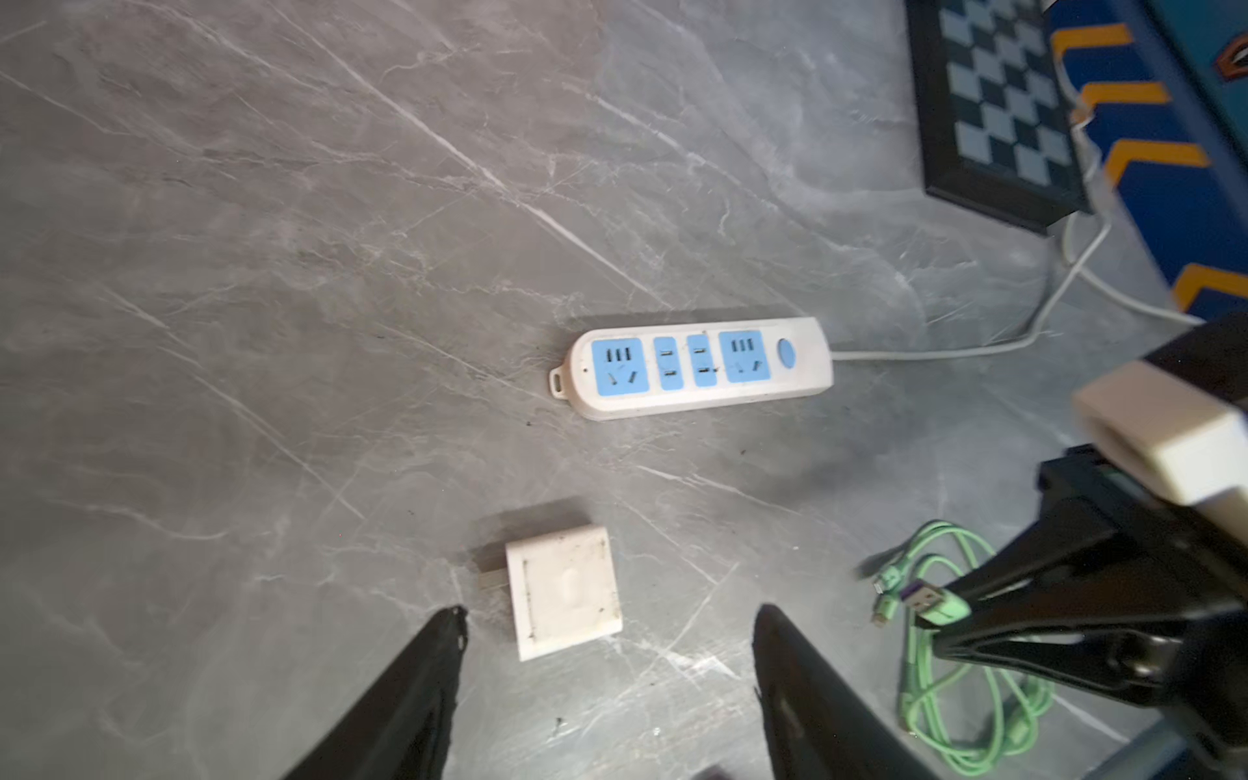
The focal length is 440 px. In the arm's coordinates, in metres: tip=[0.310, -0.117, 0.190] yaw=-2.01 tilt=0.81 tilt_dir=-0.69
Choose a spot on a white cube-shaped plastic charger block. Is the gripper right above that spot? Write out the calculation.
White cube-shaped plastic charger block: pixel (561, 572)
Where the gripper would land: (542, 572)
Offset right in the image ~ 0.010 m
Offset up in the image ~ -0.001 m
Image right, in the arm's axes = (cos(yaw), sin(yaw)) = (cos(-2.01), sin(-2.01)) = (-0.425, -0.905)
Image up, in the arm's axes = (-sin(yaw), cos(yaw)) = (0.905, -0.425)
Move = offset right * image right + offset up * image up = 0.010 * (-0.425, -0.905) + (-0.001) * (0.905, -0.425) = (-0.005, -0.009) m
New position = tip + move = (0.310, -0.117) + (-0.005, -0.009) = (0.305, -0.126) m
Length of the move = sqrt((-0.005)**2 + (-0.009)**2) = 0.010 m
Lined up (within 0.02 m)? 0.010 < 0.02, so yes
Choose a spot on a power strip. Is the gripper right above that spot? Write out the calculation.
Power strip: pixel (630, 372)
Where the gripper would land: (542, 572)
Offset right in the image ~ 0.051 m
Offset up in the image ~ 0.109 m
Image right, in the arm's axes = (cos(yaw), sin(yaw)) = (cos(-2.01), sin(-2.01)) = (-0.425, -0.905)
Image up, in the arm's axes = (-sin(yaw), cos(yaw)) = (0.905, -0.425)
Move = offset right * image right + offset up * image up = 0.051 * (-0.425, -0.905) + 0.109 * (0.905, -0.425) = (0.077, -0.092) m
New position = tip + move = (0.310, -0.117) + (0.077, -0.092) = (0.387, -0.209) m
Length of the move = sqrt(0.077**2 + (-0.092)**2) = 0.120 m
Lined up (within 0.02 m)? 0.120 >= 0.02, so no
